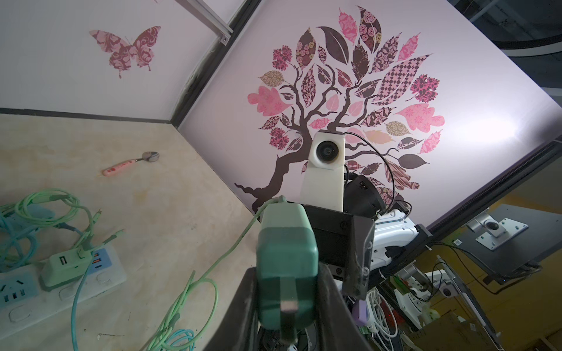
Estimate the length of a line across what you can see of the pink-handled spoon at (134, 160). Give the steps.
Real span: about 16.6 cm
Opposite edges: (102, 172), (158, 153)
Span in the image = sqrt((158 - 102)^2 + (172 - 153)^2) = 59 px
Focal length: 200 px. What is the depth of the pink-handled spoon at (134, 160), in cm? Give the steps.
Depth = focal length * real span / span in the image = 200 * 16.6 / 59 = 56.3 cm
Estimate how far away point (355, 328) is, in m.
0.060
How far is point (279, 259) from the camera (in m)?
0.084
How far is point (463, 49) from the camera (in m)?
0.632
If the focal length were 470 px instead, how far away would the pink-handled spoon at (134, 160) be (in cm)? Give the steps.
Depth = focal length * real span / span in the image = 470 * 16.6 / 59 = 132.2 cm
